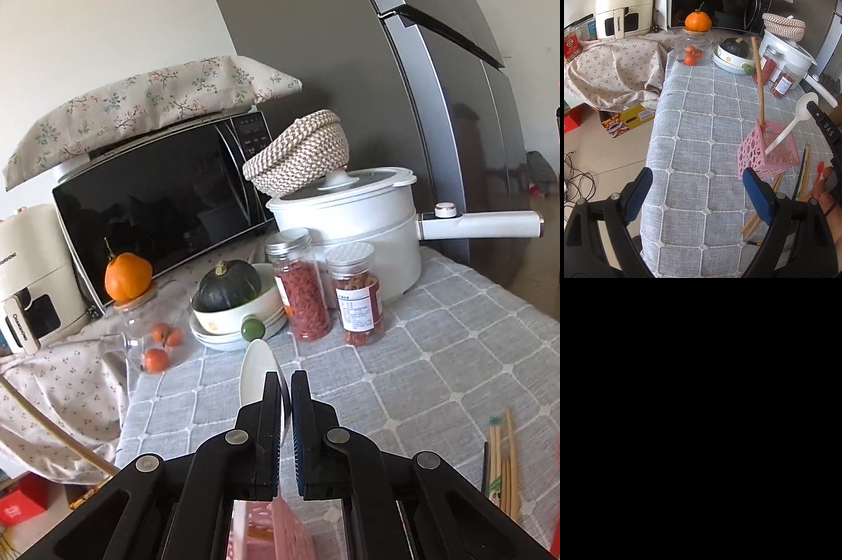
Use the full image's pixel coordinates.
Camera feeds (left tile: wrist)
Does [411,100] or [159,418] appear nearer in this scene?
[159,418]

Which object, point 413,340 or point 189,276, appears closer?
point 413,340

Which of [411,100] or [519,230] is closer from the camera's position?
[519,230]

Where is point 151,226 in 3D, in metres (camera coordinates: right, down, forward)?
(-0.235, -0.101, 0.493)

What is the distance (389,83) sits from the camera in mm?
455

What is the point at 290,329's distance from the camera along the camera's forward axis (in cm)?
43.5

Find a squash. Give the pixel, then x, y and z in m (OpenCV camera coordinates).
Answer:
(233, 299), at (-0.068, 0.028, 0.415)

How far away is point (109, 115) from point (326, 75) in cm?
48.6

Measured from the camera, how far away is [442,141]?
437 millimetres

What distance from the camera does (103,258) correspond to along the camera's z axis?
44.8 centimetres

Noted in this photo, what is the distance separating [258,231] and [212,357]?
0.306 m

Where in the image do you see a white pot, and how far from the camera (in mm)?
[350, 219], 352 mm

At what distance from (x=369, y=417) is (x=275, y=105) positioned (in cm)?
75.2

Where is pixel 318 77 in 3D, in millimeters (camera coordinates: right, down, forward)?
(91, -504, 584)

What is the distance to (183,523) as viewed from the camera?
42 millimetres

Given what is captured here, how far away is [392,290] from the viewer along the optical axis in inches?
15.63

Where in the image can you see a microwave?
[162, 219]

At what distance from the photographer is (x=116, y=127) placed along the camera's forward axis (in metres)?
0.395

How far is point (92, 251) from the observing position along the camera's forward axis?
43.5cm

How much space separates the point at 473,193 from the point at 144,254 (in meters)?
0.652
